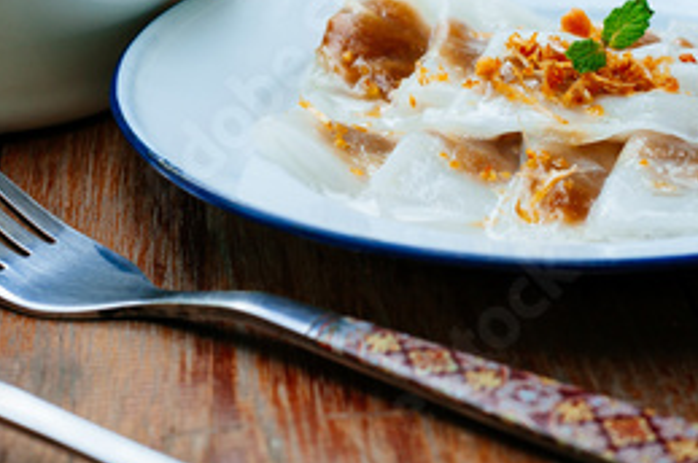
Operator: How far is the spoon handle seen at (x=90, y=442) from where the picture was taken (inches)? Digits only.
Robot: 15.2
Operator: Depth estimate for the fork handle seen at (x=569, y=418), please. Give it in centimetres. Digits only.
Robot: 39.1
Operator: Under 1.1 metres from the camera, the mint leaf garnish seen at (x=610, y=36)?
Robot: Yes
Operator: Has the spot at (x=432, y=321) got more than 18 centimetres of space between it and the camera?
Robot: Yes
